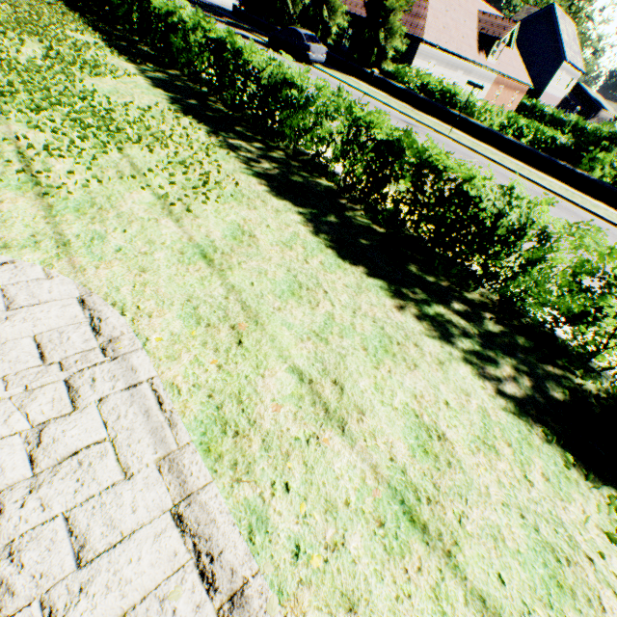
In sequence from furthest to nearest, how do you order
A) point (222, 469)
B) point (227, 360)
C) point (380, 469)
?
point (227, 360) > point (380, 469) > point (222, 469)

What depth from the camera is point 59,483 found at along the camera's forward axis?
228 cm

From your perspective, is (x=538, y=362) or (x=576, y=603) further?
(x=538, y=362)

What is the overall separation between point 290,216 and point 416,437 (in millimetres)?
4442

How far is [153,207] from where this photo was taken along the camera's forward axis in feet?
16.4

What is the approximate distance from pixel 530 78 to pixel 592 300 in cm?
5540

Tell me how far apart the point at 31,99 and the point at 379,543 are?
965 centimetres

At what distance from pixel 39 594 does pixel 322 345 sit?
3.02m

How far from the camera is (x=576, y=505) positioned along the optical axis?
333 centimetres

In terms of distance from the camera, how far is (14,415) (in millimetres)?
2502

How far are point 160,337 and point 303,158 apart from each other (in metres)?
6.81

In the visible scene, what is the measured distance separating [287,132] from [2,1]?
13.2 meters

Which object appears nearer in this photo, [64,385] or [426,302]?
[64,385]

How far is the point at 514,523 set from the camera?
3000 millimetres

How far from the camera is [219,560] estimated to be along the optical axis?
2.22m

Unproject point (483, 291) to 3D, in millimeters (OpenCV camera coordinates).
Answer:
(3350, -323, 5906)

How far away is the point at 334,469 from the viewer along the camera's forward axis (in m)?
2.89

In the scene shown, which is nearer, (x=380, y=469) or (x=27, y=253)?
(x=380, y=469)

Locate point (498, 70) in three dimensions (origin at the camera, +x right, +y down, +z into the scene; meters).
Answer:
(19.50, -24.34, 31.59)

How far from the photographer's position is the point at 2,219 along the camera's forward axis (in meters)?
3.94

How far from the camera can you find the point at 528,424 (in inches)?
155

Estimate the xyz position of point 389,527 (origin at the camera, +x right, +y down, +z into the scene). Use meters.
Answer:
(0.71, 1.91, 2.68)

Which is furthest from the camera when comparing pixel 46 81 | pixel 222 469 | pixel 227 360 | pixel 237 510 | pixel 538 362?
pixel 46 81
